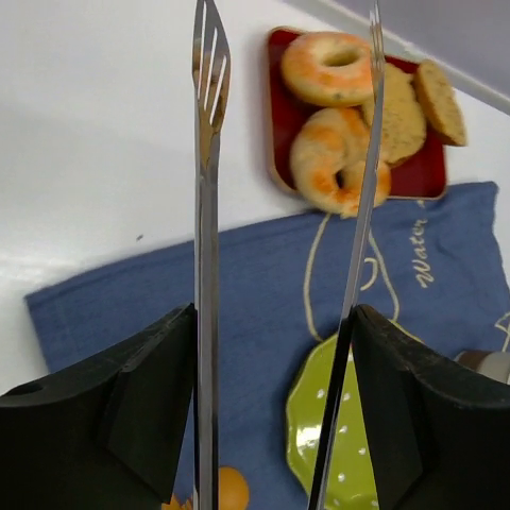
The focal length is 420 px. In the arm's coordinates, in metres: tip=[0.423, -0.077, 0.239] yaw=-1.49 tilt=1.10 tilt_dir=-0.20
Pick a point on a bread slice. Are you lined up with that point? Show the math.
Bread slice: at (434, 89)
Where the gripper would land if it went straight down: (157, 314)
Gap right in the picture: about 0.287 m
Gap up in the picture: about 0.255 m
Picture right, in the arm's axes = (cos(yaw), sin(yaw)) = (cos(-1.49), sin(-1.49)) = (0.081, -0.997)
Picture up, in the arm's axes = (-sin(yaw), cos(yaw)) = (0.997, 0.081)
Move = gap right * picture right + gap up * picture up = 0.287 * (0.081, -0.997) + 0.255 * (0.997, 0.081) = (0.277, -0.265) m
Target = tip + move = (0.423, -0.077) + (0.277, -0.265) = (0.700, -0.342) m
Distance to move = sqrt(0.277^2 + (-0.265)^2) = 0.383 m
Lined up (within 0.02 m)? 0.383 >= 0.02, so no
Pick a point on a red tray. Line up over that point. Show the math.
Red tray: at (420, 177)
Where the gripper would land if it went straight down: (157, 314)
Gap right in the picture: about 0.296 m
Gap up in the picture: about 0.162 m
Picture right, in the arm's axes = (cos(yaw), sin(yaw)) = (cos(-1.49), sin(-1.49)) = (0.081, -0.997)
Picture up, in the arm's axes = (-sin(yaw), cos(yaw)) = (0.997, 0.081)
Move = gap right * picture right + gap up * picture up = 0.296 * (0.081, -0.997) + 0.162 * (0.997, 0.081) = (0.185, -0.282) m
Target = tip + move = (0.423, -0.077) + (0.185, -0.282) = (0.608, -0.359) m
Distance to move = sqrt(0.185^2 + (-0.282)^2) = 0.337 m
Lined up before moving (within 0.02 m)? 0.337 >= 0.02, so no
